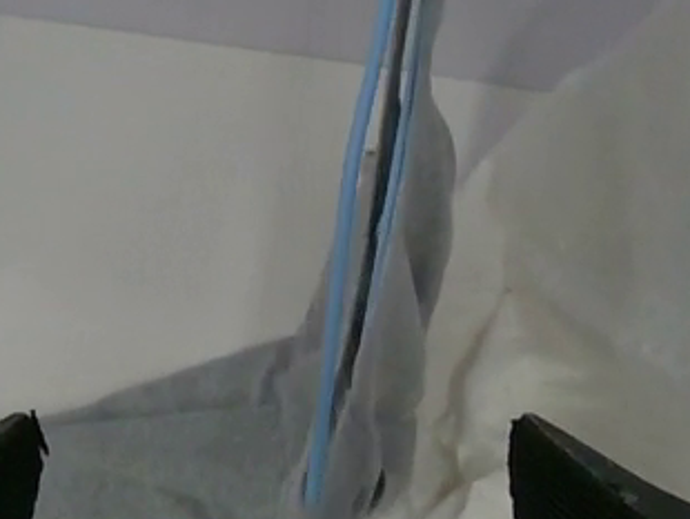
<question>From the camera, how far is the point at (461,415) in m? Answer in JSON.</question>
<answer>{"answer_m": 0.532}</answer>
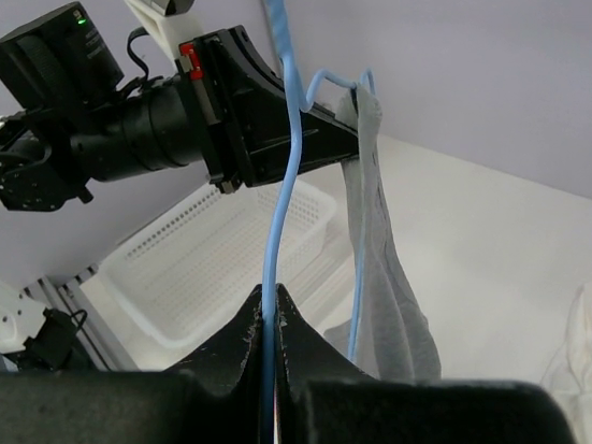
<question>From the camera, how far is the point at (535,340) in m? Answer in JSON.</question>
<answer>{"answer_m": 0.554}</answer>
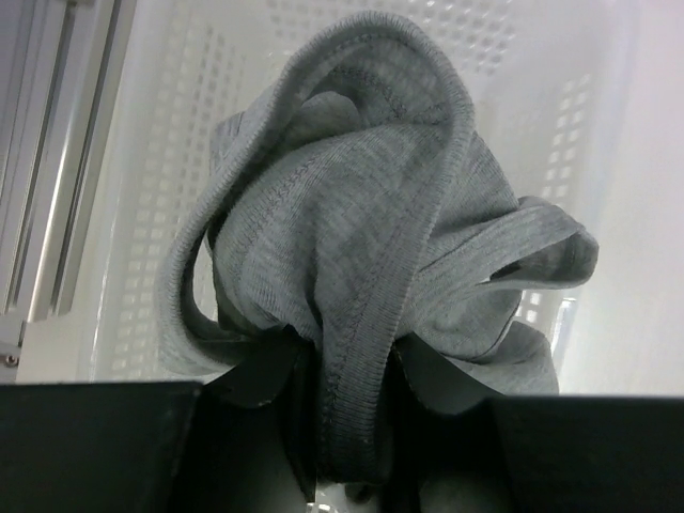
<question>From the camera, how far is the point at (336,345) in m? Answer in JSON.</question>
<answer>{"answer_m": 0.100}</answer>
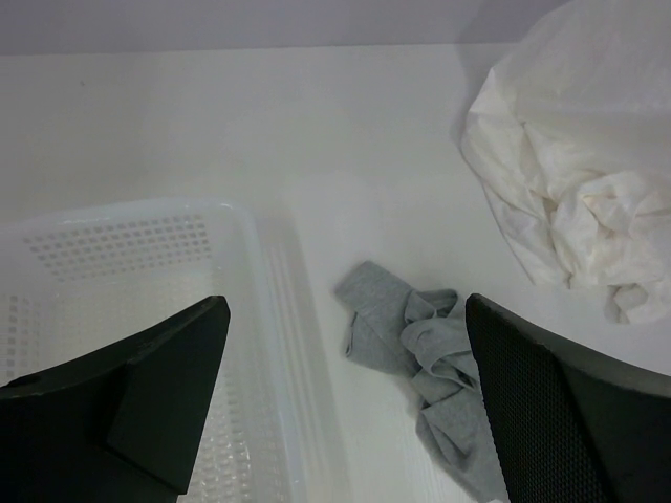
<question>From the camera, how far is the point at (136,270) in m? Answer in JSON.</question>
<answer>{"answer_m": 0.453}</answer>
